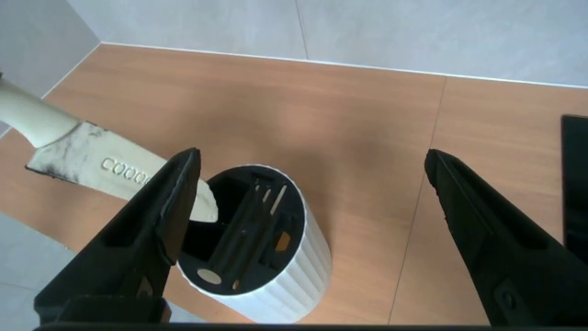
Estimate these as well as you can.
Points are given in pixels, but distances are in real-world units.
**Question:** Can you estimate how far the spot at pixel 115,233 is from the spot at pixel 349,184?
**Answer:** 18.3 inches.

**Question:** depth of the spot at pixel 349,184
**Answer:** 20.5 inches.

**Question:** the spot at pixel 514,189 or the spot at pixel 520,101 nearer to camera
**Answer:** The spot at pixel 514,189.

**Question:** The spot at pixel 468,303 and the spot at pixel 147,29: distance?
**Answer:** 39.3 inches.

